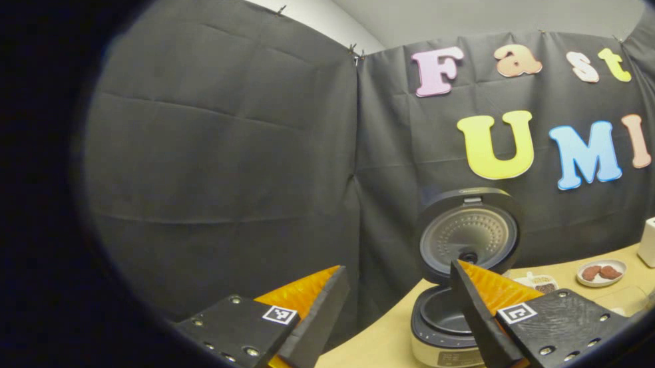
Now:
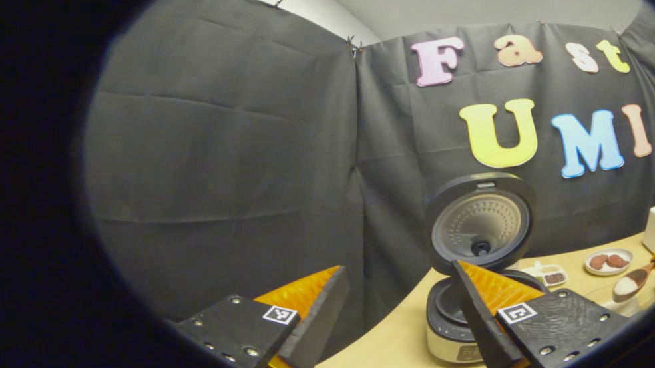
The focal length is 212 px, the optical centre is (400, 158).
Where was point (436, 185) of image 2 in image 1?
[429, 197]
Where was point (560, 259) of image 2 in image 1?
[552, 270]
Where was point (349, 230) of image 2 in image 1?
[346, 236]
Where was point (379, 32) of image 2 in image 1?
[382, 39]
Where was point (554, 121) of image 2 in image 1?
[551, 133]
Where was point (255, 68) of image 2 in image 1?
[258, 76]
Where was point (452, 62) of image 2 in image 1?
[452, 73]
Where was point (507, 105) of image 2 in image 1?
[505, 117]
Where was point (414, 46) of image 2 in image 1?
[414, 56]
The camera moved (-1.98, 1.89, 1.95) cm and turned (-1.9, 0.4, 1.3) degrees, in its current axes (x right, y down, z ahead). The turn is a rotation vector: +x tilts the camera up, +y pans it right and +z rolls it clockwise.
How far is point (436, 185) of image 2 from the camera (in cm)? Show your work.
Match in image 1: (429, 197)
Lens distortion: too large to triangulate
Depth by eye ≈ 92.9 cm
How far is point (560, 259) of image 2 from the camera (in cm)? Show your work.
Match in image 1: (552, 270)
Lens distortion: too large to triangulate
Depth by eye ≈ 54.6 cm
